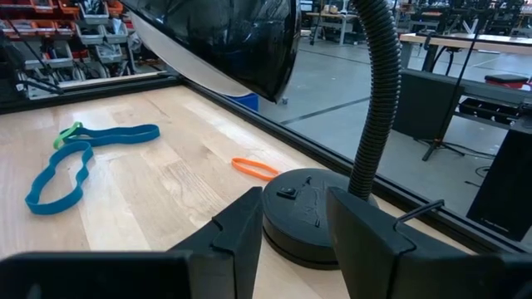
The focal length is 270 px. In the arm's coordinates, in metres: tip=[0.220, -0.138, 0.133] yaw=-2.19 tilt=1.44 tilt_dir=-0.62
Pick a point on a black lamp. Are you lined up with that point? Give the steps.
Black lamp: pixel (224, 40)
Going straight down, the gripper lands: below the picture
Offset right in the picture ≈ -0.036 m
Offset up in the picture ≈ 0.074 m
Picture right, in the arm's axes = (cos(yaw), sin(yaw)) = (cos(-2.19), sin(-2.19)) = (-0.580, -0.814)
Picture up, in the arm's axes = (-sin(yaw), cos(yaw)) = (0.814, -0.580)
Move = offset right · picture right + offset up · picture up = -0.036 · (-0.580, -0.814) + 0.074 · (0.814, -0.580) = (0.081, -0.014) m
Goal = tip + move = (0.220, -0.138) + (0.081, -0.014) = (0.301, -0.152) m
Distance to move = √(0.081² + (-0.014)²) = 0.082 m
Lined up (within 0.02 m)? 0.082 ≥ 0.02, so no
